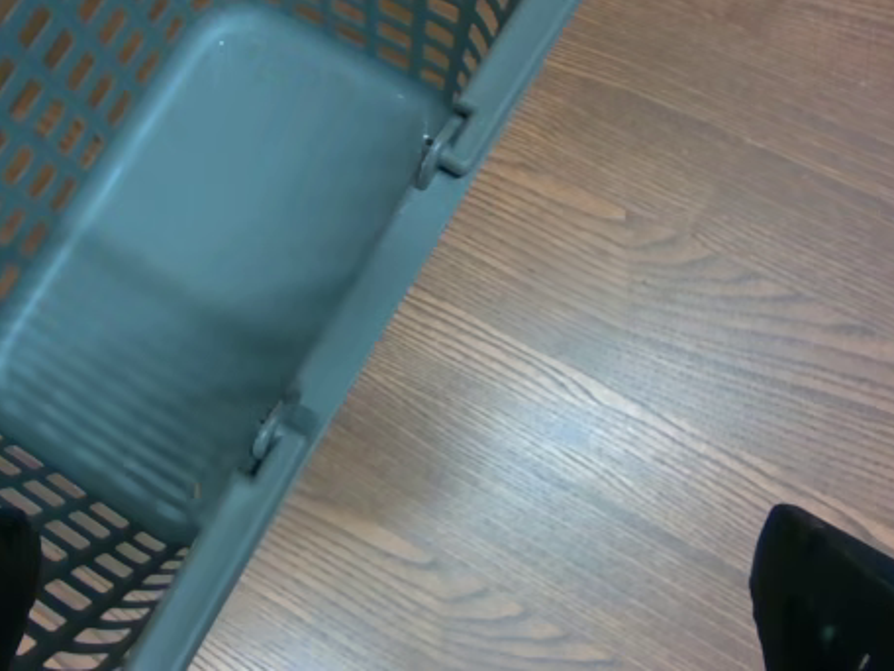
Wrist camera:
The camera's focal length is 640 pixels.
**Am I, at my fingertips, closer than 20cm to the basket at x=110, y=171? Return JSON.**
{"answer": false}

